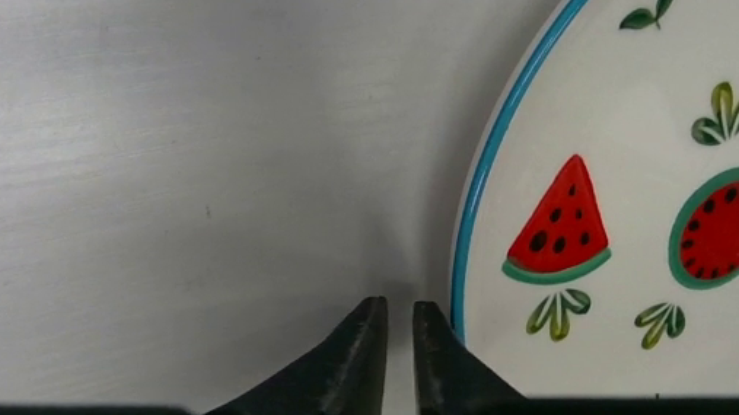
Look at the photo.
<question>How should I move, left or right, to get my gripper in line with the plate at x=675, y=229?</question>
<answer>right</answer>
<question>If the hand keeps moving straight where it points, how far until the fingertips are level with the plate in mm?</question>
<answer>30 mm</answer>
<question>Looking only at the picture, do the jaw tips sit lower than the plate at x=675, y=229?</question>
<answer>yes</answer>
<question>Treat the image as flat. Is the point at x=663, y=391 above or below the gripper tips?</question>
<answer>below</answer>
